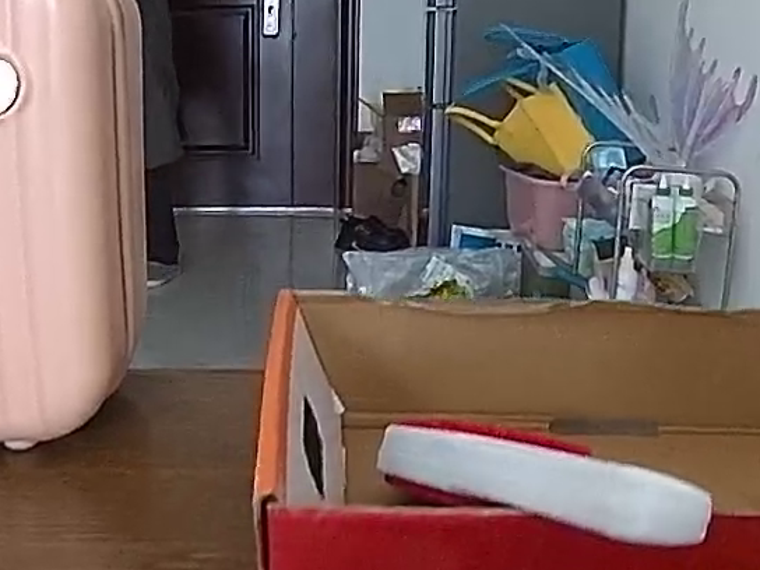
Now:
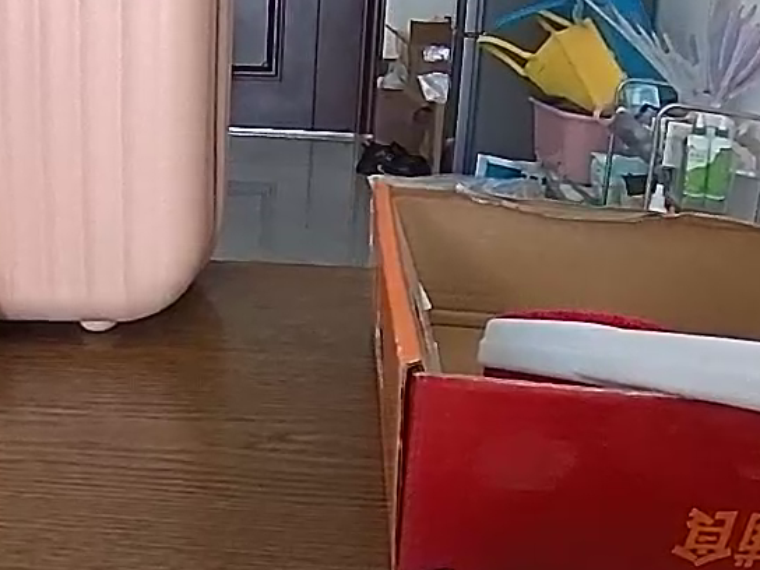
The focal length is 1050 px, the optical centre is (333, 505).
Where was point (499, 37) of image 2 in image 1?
[466, 106]
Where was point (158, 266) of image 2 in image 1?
[68, 386]
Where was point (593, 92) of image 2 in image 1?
[560, 157]
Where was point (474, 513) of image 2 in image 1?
out of view
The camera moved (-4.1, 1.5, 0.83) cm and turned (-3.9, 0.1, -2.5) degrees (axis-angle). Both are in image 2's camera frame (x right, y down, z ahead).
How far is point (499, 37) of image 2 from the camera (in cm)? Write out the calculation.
Same point in image 1: (466, 106)
Lens distortion: too large to triangulate
Depth ≈ 265.5 cm
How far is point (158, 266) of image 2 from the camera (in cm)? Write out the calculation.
Same point in image 1: (68, 386)
Lens distortion: small
With the camera's turn undone = (68, 386) rotated by (3.9, -0.1, 2.5) degrees = (70, 301)
Parallax in x = 70 − 158 = -88 px
Pixels from centre = 70 − 333 = -263 px
Depth = (focal length × move right − pixels from centre × move ahead) / parallax = (1050 × (-4.1) − (-263) × 0.83) / (-88) = (-4305 − (-218.29)) / (-88) = -4086.71 / (-88) = 46.4 cm
